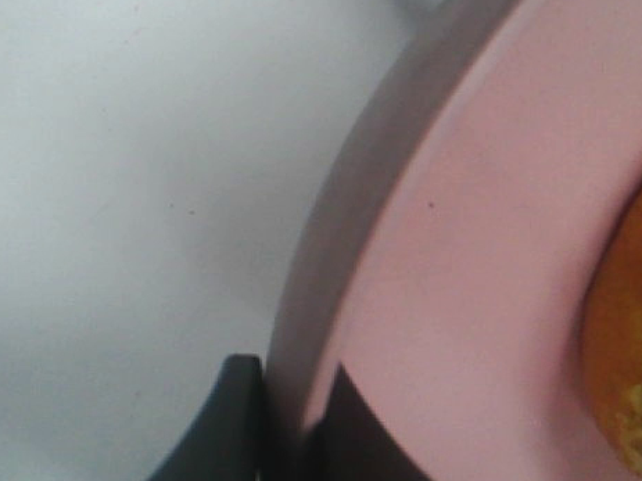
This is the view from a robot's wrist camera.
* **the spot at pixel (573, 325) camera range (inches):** 5.8
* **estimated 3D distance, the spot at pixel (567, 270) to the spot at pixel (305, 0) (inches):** 4.7
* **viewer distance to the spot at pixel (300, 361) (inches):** 3.6
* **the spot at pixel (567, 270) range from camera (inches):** 5.5
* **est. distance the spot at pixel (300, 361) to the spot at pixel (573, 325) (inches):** 3.1
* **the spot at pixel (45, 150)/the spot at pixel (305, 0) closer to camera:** spot at pixel (45, 150)
